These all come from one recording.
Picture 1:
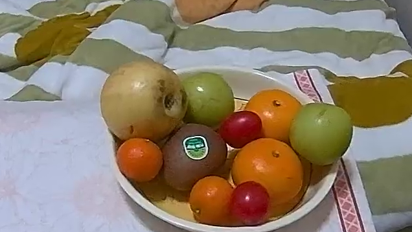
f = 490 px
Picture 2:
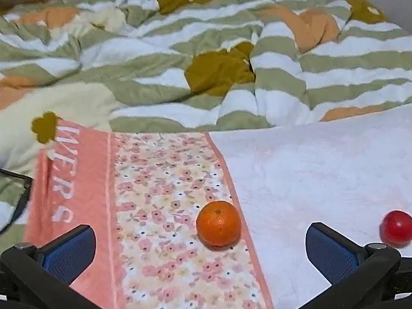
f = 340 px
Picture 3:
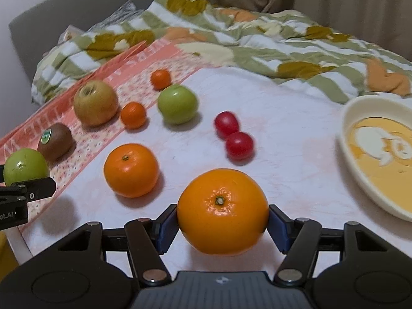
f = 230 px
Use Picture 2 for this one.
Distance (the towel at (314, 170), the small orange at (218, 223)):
4.9 in
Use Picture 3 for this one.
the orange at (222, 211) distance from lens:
4.4 in
